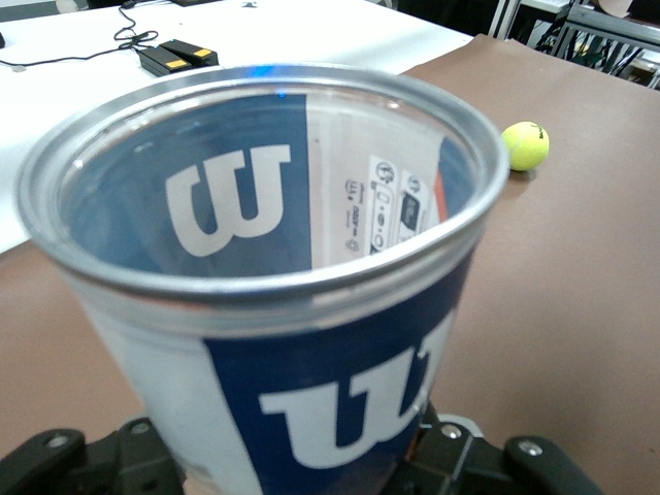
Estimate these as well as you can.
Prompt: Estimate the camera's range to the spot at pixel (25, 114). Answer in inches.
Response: Somewhere near 22.5 in.

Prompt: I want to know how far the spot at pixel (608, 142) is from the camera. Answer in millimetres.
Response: Roughly 669 mm from the viewpoint.

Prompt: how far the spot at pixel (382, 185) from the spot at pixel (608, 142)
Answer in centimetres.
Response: Somewhere around 72.5 cm.

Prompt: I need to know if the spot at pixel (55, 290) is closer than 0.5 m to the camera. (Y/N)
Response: Y

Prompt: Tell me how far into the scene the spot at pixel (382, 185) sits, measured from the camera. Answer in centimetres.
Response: That's 12.4 cm.

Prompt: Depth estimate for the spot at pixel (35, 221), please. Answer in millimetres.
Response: Roughly 68 mm from the viewpoint.

